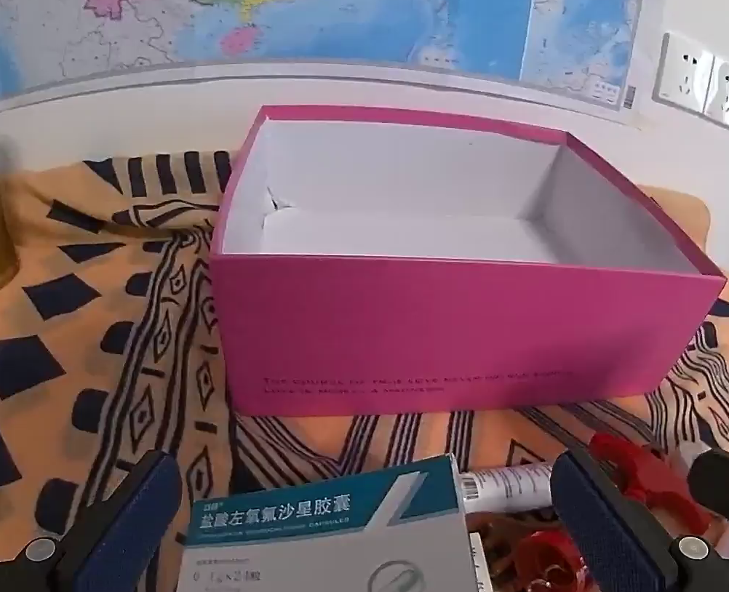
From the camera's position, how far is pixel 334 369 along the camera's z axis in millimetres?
218

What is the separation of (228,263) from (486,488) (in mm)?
151

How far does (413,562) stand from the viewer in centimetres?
12.6

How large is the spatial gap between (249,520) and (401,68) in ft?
1.283

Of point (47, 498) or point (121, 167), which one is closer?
point (47, 498)

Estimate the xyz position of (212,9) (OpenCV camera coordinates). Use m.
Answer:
(-0.139, -0.267, 0.335)

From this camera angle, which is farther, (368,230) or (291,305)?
(368,230)

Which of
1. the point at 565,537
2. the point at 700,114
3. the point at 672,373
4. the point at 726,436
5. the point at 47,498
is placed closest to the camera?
the point at 565,537

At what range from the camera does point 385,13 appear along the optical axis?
35.5 cm

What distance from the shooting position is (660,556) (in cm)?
5.8

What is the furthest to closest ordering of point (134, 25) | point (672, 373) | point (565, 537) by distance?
point (134, 25)
point (672, 373)
point (565, 537)

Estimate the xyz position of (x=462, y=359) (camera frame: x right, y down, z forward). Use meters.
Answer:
(0.050, 0.032, 0.222)

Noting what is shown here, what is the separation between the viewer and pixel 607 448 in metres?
0.208

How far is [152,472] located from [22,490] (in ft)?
0.550

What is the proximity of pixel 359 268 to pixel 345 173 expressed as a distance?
0.794 feet

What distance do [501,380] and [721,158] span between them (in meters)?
0.520

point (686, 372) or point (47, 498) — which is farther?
point (686, 372)

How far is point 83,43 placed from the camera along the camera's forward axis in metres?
0.328

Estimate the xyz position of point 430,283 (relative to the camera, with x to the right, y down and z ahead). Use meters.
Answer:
(0.028, -0.005, 0.189)

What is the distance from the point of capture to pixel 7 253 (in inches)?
12.60

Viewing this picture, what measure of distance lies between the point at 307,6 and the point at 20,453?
1.348 ft

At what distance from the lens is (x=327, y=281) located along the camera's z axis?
184mm

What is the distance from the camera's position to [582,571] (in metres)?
0.134
